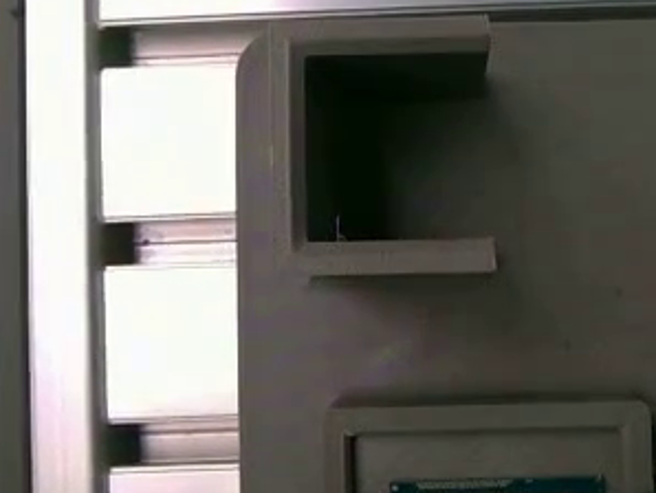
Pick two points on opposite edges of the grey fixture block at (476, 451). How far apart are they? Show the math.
Actual size ≈ 5.7 cm
Edge pixels: (326, 458), (649, 444)
Size in pixels = sqrt((649 - 326)^2 + (458 - 444)^2) = 323 px
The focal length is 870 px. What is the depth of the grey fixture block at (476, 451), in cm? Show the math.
Distance from the camera = focal length * actual size / size in pixels = 870 * 5.7 / 323 = 15.4 cm
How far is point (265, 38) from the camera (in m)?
0.17
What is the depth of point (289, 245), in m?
0.13
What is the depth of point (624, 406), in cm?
15.4
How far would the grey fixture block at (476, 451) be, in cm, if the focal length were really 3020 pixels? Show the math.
Distance from the camera = focal length * actual size / size in pixels = 3020 * 5.7 / 323 = 53.3 cm
